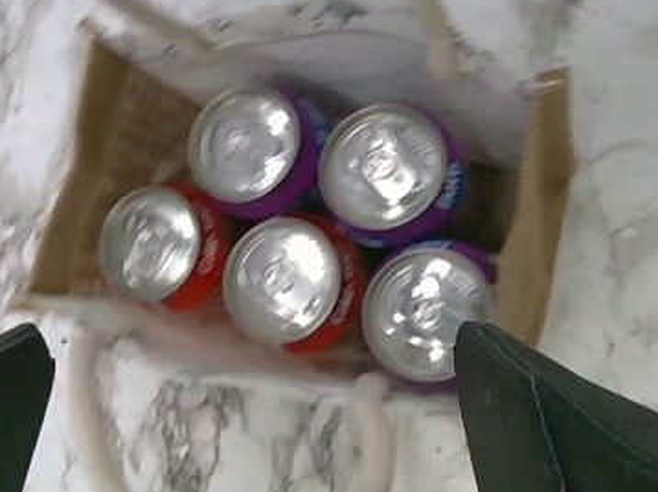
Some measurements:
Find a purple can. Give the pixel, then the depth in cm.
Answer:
390,166, 31 centimetres
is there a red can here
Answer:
yes
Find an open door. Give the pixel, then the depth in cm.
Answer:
no open door visible
